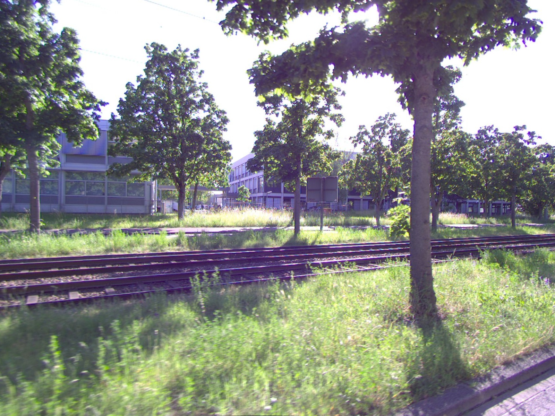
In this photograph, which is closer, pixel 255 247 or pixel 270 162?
pixel 255 247

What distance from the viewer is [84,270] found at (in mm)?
8344

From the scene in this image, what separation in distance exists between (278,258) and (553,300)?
6.90m

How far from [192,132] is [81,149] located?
17.4 m

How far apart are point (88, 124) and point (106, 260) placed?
5.21 meters

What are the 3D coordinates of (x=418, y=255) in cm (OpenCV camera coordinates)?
(192, 63, 477)

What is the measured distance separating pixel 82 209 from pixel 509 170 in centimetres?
3948

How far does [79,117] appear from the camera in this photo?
1182 cm

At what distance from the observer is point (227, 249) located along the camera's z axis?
12.2 meters

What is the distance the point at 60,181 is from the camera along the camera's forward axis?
3335 centimetres

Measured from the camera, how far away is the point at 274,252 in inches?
518

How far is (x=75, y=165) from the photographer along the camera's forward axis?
33433mm

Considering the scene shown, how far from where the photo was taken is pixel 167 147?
23.6 meters

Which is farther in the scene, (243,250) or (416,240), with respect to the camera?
(243,250)

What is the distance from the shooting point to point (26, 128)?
10.9m

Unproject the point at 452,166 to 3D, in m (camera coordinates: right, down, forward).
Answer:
(11.39, -2.56, 22.90)

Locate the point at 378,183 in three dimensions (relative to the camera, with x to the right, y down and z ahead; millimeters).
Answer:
(11249, -2597, 38966)

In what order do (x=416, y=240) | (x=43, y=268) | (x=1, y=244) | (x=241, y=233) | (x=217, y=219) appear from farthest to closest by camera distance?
(x=217, y=219) > (x=241, y=233) > (x=1, y=244) > (x=43, y=268) > (x=416, y=240)

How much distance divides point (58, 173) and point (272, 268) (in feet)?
107

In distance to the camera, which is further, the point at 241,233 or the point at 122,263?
the point at 241,233

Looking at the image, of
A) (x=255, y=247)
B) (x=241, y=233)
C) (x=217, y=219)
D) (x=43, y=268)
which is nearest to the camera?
(x=43, y=268)

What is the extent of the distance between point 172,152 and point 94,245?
46.4ft

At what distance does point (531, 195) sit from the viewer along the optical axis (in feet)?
216
